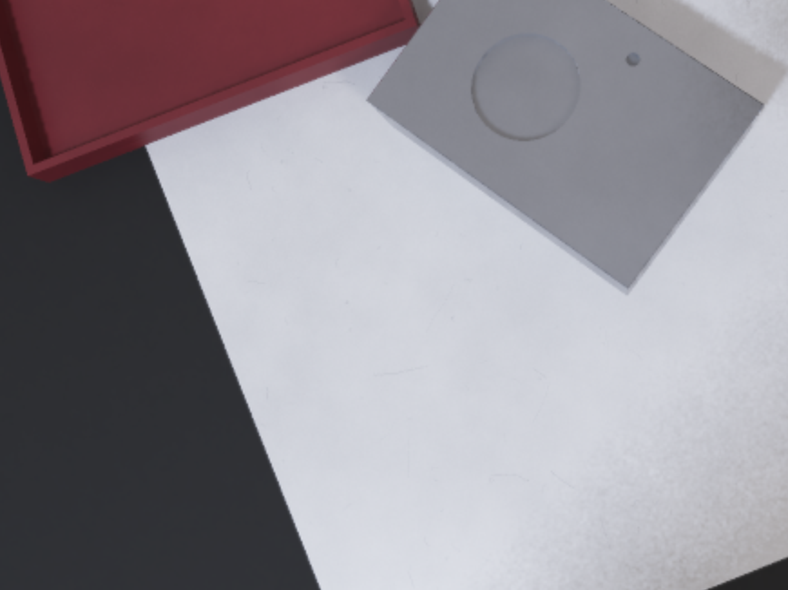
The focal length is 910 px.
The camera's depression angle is 75 deg.
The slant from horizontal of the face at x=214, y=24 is 0 deg.
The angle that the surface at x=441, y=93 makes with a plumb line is 90 deg.
